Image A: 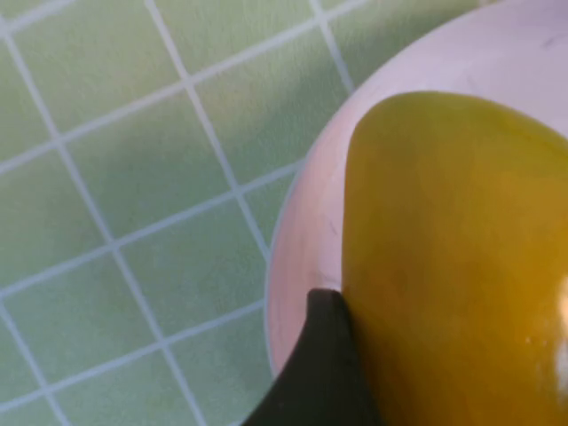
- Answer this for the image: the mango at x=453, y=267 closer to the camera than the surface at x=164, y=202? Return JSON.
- {"estimate": true}
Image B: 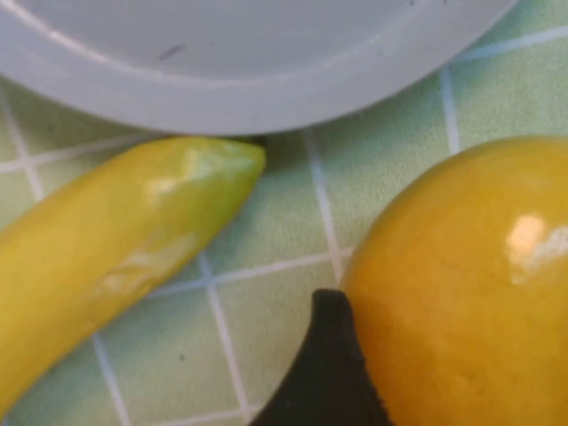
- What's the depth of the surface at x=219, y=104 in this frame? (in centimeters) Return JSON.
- {"estimate_cm": 15}
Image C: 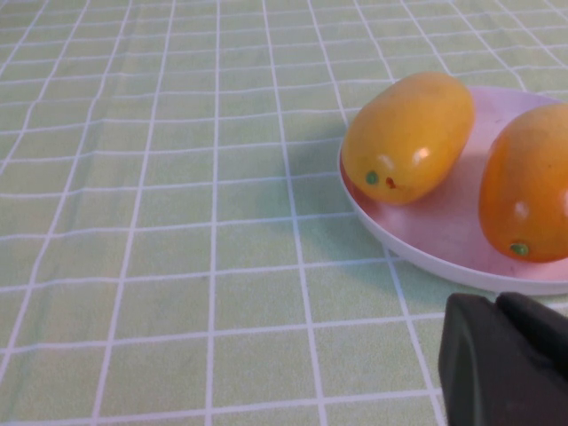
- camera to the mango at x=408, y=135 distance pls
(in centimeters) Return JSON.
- {"estimate_cm": 27}
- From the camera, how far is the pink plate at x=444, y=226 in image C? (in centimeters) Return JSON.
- {"estimate_cm": 30}
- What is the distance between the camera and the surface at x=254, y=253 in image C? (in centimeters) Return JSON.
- {"estimate_cm": 30}
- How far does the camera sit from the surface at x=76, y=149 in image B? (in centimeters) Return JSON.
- {"estimate_cm": 16}
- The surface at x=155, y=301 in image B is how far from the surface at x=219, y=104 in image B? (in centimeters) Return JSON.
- {"estimate_cm": 7}
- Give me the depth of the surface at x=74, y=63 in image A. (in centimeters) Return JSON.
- {"estimate_cm": 18}
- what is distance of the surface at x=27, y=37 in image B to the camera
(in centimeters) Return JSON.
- {"estimate_cm": 15}
